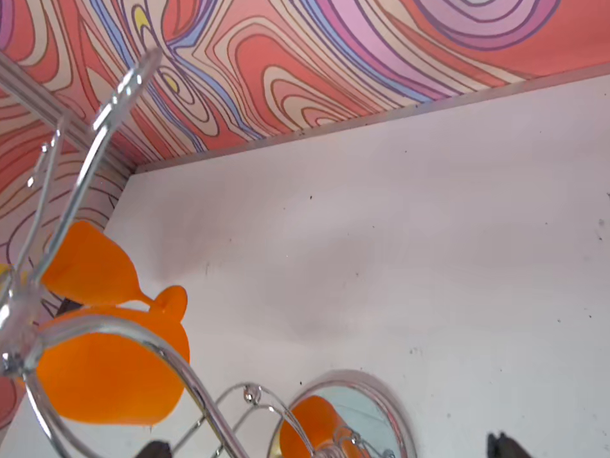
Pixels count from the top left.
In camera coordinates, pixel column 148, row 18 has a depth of 24.4 inches.
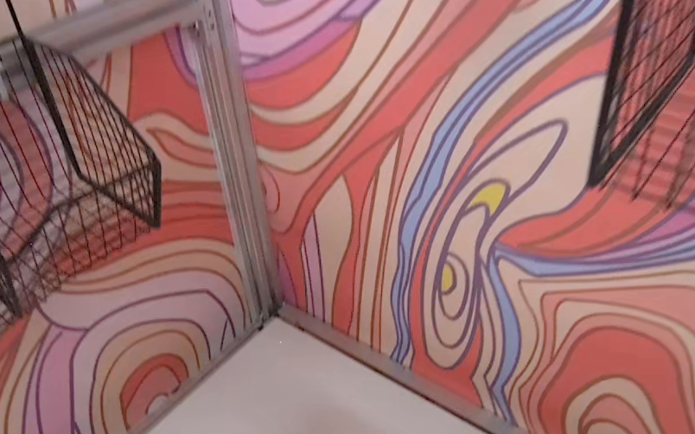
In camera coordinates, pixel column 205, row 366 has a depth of 29.8 inches.
